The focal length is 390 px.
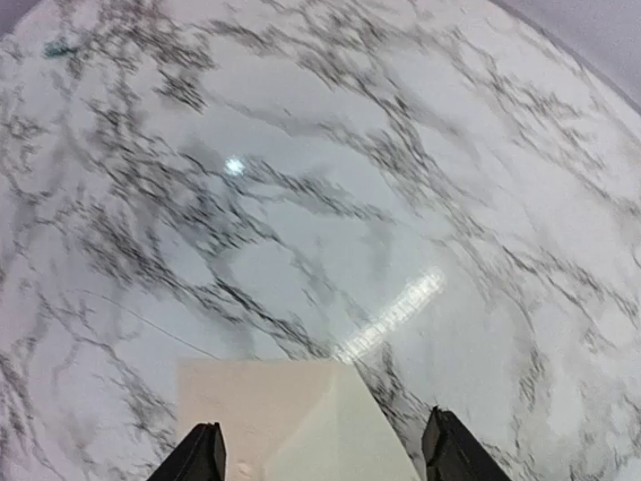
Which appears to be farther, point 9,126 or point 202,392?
point 9,126

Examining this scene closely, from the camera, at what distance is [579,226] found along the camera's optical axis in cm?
25.5

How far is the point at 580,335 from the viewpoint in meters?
0.229

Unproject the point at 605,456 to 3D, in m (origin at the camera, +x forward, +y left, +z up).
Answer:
(0.196, -0.203, -0.151)

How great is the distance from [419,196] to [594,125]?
0.621ft

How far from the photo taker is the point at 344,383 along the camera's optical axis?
0.240 meters

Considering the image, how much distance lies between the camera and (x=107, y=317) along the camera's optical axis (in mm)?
274

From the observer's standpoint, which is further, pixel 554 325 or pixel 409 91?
pixel 409 91

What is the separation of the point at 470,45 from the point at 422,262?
0.224m

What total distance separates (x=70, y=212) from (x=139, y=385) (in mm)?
178

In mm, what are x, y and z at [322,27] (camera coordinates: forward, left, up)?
(352, -3, 213)

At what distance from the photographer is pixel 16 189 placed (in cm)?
33.7

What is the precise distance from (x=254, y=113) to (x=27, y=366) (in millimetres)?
305

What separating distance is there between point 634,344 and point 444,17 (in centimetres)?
34.5

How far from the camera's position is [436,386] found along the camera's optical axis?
0.232 meters

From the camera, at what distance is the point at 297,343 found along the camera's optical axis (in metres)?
0.252

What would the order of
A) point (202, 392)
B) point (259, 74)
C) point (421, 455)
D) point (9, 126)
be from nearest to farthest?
1. point (421, 455)
2. point (202, 392)
3. point (259, 74)
4. point (9, 126)

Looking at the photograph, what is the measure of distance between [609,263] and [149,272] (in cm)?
35.6

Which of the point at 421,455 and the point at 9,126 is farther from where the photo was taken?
the point at 9,126

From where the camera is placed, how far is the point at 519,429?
8.43 inches

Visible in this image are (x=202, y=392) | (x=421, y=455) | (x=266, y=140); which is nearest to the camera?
(x=421, y=455)

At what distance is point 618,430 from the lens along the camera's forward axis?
20.0 cm

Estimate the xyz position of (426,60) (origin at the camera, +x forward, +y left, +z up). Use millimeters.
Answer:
(323, -98, 164)
